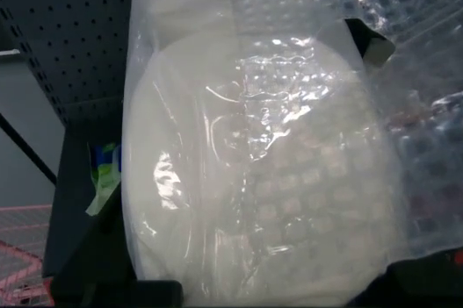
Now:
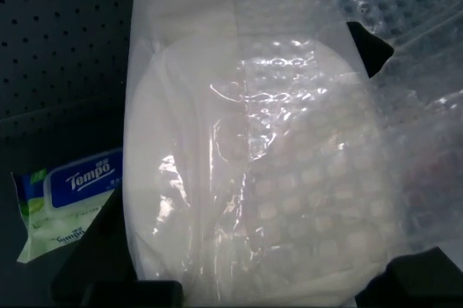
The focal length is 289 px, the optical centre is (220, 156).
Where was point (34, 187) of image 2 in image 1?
[105, 156]
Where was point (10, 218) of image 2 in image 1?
[81, 181]
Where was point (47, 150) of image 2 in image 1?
[115, 131]
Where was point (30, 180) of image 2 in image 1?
[102, 150]
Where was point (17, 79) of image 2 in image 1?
[102, 67]
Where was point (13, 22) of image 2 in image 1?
[108, 19]
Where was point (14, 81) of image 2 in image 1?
[100, 69]
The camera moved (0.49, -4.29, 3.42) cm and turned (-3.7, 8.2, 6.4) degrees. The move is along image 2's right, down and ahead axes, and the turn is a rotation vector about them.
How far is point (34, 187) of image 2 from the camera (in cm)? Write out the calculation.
Match in image 1: (105, 156)
Lens distortion: small
Without the rotation = (105, 156) rotated by (3.7, -8.2, -6.4) degrees = (54, 153)
Parallax in y = 153 − 187 = -34 px
Pixels from centre = 153 − 156 = -3 px
Depth = (focal length × move down − pixels from centre × move ahead) / parallax = (289 × (-4.29) − (-3) × 3.42) / (-34) = (-1239.81 − (-10.26)) / (-34) = -1229.55 / (-34) = 36.2 cm
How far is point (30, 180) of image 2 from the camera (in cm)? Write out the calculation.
Match in image 1: (102, 150)
Lens distortion: small
Without the rotation = (102, 150) rotated by (3.7, -8.2, -6.4) degrees = (49, 147)
Parallax in y = 147 − 180 = -33 px
Pixels from centre = 147 − 156 = -9 px
Depth = (focal length × move down − pixels from centre × move ahead) / parallax = (289 × (-4.29) − (-9) × 3.42) / (-33) = (-1239.81 − (-30.78)) / (-33) = -1209.03 / (-33) = 36.6 cm
